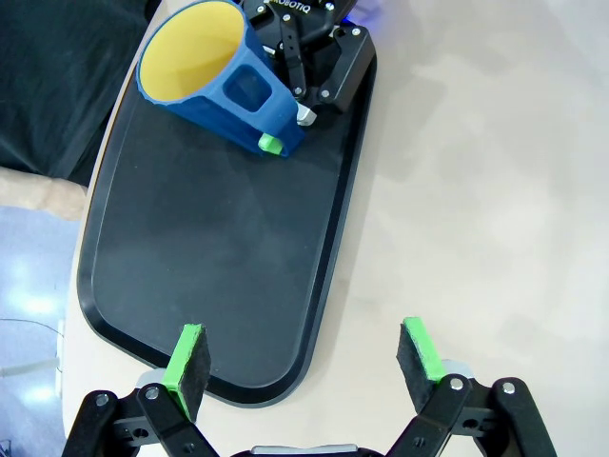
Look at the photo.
What is the distance between the camera and the point at 343,288? Report lengths in cm. Reply in plain English.

I'd say 25.6cm.

Is the point at 63,204 set back farther from the camera than the point at 396,310? Reply YES or NO.

YES

How much distance separates the camera from the point at 548,74? Report lengths in cm. Reply in plain English.

It's about 22.2cm away.

checking depth order, the point at 544,370 or the point at 140,314 nearer the camera? Reply in plain English.

The closer one is the point at 544,370.

dist the point at 544,370 to the point at 63,204? Report lengths in cm. Reply in plain English.

Approximately 61.1cm.

distance from camera to the point at 412,199? Report lengths in cm. Reply in plain English.

Estimated at 24.8cm.

